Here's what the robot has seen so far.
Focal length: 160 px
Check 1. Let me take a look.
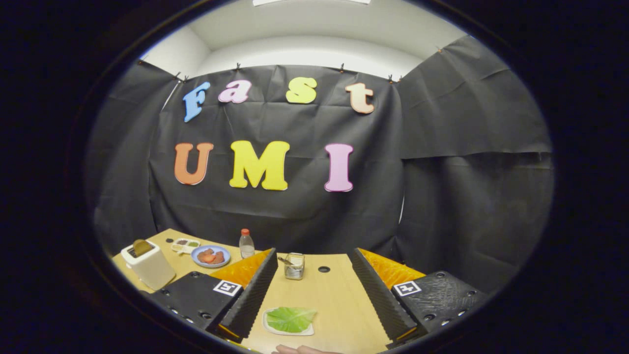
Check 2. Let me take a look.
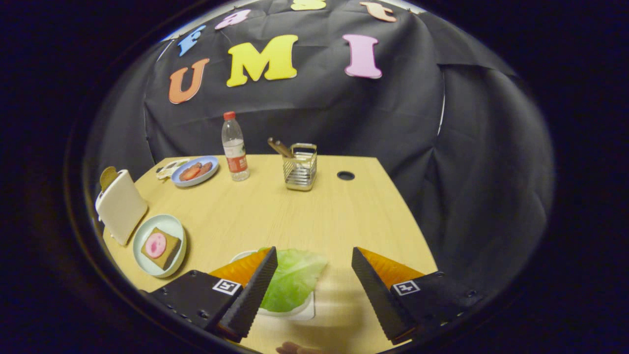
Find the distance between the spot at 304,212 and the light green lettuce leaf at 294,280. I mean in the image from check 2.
18.9 centimeters.
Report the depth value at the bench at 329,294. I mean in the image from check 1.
43.0 centimeters.
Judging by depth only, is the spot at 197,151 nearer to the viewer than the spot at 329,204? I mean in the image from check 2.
No.
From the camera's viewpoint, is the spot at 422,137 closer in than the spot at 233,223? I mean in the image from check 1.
Yes.
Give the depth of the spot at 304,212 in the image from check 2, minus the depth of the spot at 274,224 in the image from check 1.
-51.3 centimeters.
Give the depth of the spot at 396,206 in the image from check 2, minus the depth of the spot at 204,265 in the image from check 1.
-7.3 centimeters.
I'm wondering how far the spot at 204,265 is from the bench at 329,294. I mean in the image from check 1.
53.6 centimeters.
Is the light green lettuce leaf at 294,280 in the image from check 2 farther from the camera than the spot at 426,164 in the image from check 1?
No.
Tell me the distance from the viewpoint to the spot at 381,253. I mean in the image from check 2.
24.8 centimeters.
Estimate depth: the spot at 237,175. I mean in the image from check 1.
84.3 centimeters.
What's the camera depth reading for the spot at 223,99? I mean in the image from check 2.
57.9 centimeters.
